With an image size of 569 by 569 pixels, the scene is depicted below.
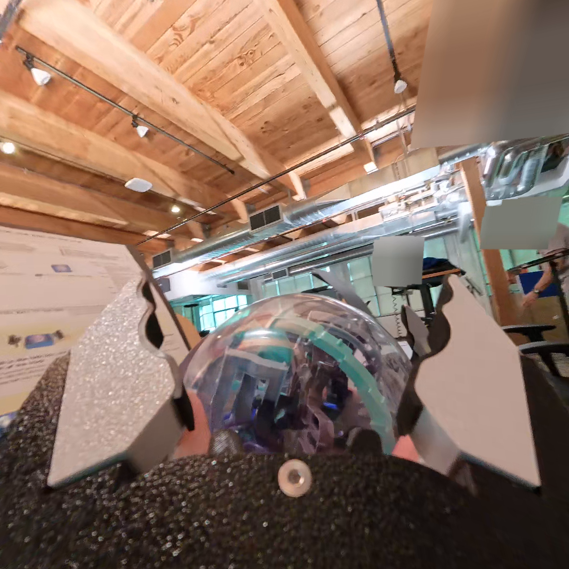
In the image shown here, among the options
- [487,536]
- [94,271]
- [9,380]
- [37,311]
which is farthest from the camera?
[94,271]

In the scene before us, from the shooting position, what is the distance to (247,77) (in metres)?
2.797

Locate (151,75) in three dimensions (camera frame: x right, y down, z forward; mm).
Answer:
(-1149, -1819, 2499)

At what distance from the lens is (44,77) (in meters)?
2.383

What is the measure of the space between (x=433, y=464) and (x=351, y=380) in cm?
8.7

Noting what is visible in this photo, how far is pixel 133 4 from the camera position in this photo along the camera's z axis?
2.131 meters

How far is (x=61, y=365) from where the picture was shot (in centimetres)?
7.9

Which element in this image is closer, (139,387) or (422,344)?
(139,387)

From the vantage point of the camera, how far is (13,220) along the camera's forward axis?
4.505 meters

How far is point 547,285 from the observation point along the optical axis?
193.6 cm

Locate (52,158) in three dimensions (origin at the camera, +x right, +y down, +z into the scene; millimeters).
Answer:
(-2848, -1542, 3562)

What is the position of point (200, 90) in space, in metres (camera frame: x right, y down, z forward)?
(-0.844, -1.967, 2.886)

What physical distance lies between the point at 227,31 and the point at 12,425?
317.9 centimetres

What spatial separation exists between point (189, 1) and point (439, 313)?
3.056 m

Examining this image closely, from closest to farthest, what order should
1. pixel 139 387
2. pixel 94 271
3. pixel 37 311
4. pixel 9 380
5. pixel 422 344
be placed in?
1. pixel 139 387
2. pixel 422 344
3. pixel 9 380
4. pixel 37 311
5. pixel 94 271

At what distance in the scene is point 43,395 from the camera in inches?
2.80

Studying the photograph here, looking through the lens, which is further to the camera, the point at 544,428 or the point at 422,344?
the point at 422,344

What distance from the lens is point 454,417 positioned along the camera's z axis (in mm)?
62

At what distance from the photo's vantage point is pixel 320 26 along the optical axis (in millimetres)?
2425

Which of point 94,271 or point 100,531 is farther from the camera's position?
point 94,271

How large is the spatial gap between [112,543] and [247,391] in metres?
0.114

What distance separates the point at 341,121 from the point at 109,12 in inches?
84.61

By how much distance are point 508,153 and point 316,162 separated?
2.507 meters
